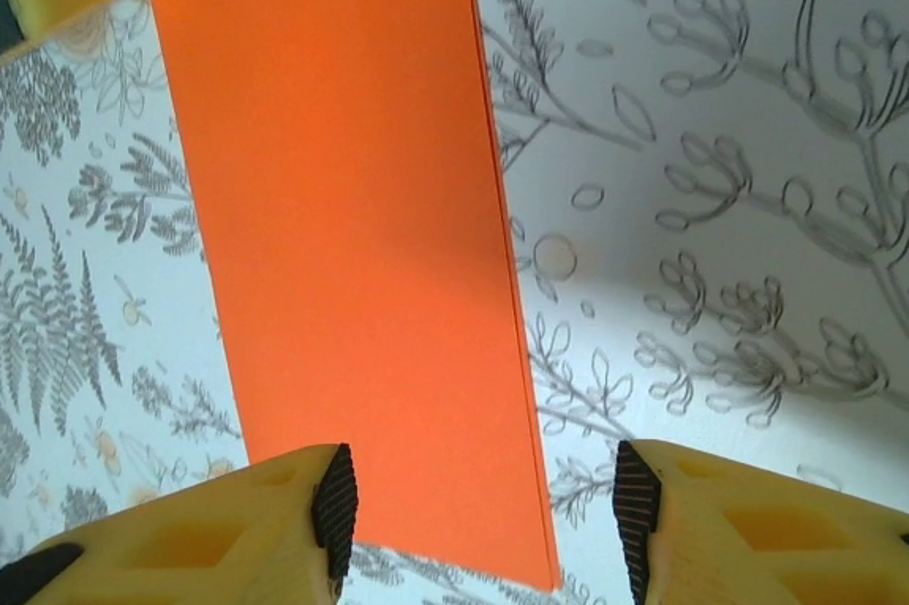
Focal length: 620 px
fingertip move to the orange paper at <318, 18> (L/R, U/D, F/B) (centimeters)	3.7 left, 5.7 up, 7.7 forward
